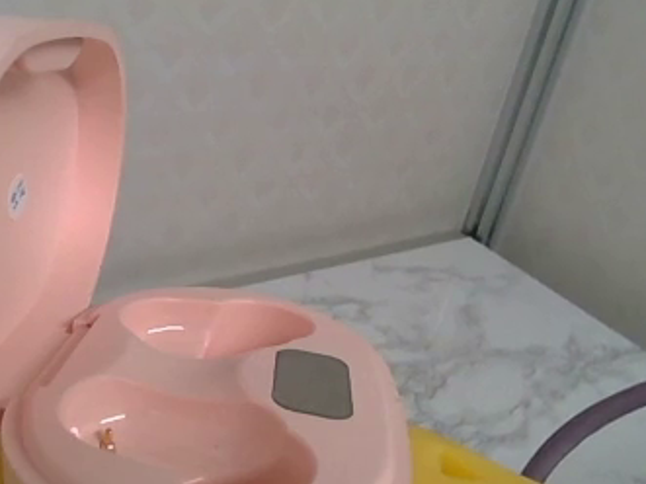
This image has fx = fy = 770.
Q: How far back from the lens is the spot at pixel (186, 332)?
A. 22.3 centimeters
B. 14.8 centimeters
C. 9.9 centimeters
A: C
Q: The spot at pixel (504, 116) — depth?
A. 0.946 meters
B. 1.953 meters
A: A
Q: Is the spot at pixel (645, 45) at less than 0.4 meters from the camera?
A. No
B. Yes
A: A
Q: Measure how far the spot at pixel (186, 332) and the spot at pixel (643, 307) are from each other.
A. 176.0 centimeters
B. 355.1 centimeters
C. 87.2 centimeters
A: C
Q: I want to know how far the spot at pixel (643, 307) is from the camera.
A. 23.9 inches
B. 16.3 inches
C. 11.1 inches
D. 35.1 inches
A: D
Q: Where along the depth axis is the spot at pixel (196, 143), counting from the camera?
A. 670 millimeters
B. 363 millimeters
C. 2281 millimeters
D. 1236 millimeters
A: A
